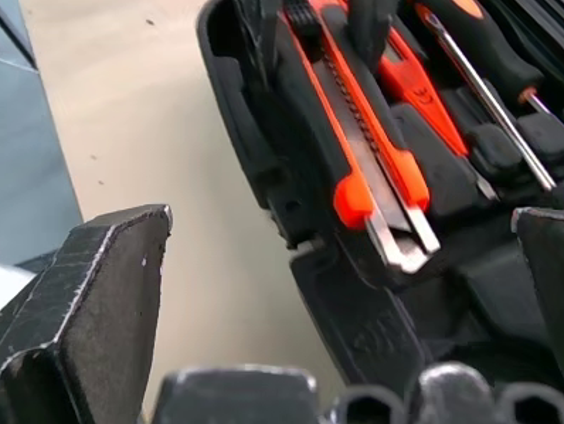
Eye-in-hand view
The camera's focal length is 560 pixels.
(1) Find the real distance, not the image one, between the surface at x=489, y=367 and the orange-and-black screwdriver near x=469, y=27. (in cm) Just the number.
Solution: 14.3
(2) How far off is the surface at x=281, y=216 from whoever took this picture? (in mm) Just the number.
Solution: 181
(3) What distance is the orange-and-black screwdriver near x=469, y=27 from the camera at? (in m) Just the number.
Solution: 0.232
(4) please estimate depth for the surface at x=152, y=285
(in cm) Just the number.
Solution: 9.4
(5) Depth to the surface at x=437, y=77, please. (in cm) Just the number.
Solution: 23.4
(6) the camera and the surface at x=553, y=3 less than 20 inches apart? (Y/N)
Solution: Y
